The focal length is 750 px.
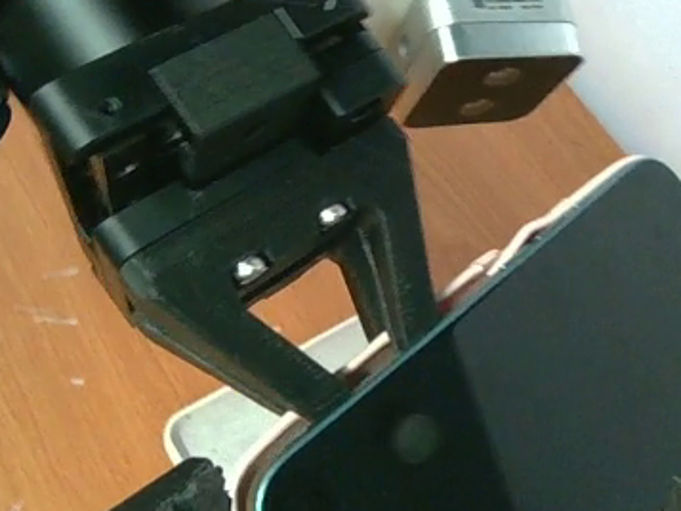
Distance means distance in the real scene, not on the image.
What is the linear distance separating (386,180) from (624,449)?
85 mm

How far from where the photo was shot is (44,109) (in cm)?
13.1

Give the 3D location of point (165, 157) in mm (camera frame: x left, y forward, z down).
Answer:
(34, 151, -19)

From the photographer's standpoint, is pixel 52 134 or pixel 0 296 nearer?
pixel 52 134

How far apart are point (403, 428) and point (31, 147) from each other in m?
0.40

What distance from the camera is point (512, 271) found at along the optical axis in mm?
175

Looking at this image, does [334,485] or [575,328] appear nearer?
[334,485]

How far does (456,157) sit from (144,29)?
419 mm

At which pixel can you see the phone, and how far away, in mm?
(559, 399), 169 mm

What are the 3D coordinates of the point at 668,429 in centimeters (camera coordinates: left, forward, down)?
(-8.1, 17.7, 4.3)

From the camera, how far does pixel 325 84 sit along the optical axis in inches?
5.90

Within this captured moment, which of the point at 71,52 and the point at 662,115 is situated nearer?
the point at 71,52

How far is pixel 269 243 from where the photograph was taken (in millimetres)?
156

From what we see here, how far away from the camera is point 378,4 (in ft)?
0.59

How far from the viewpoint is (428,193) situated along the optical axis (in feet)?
1.75

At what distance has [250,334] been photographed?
15.5 centimetres

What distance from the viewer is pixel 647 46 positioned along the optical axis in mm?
555

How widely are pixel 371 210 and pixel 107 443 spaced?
11.22 inches
